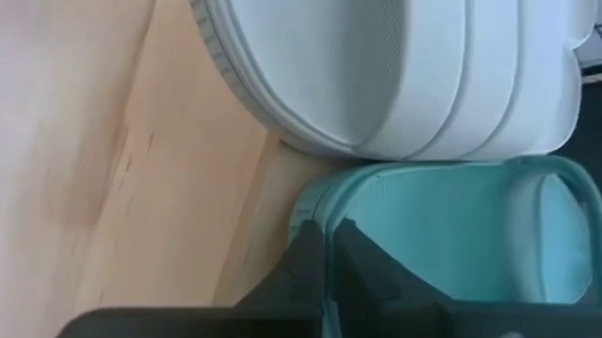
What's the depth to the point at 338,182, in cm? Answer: approx. 10.7 cm
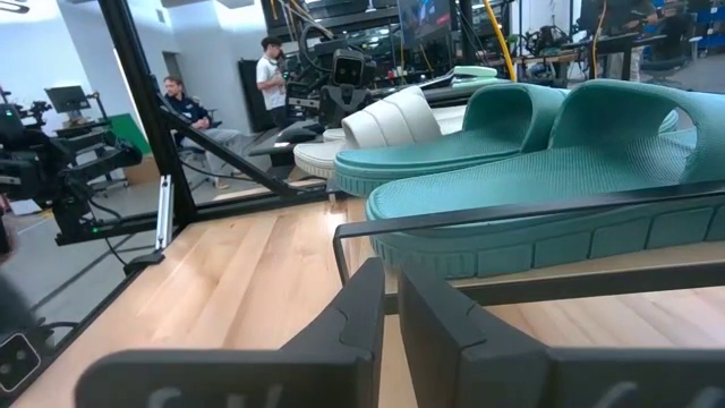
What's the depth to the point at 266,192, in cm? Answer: approx. 80.0 cm
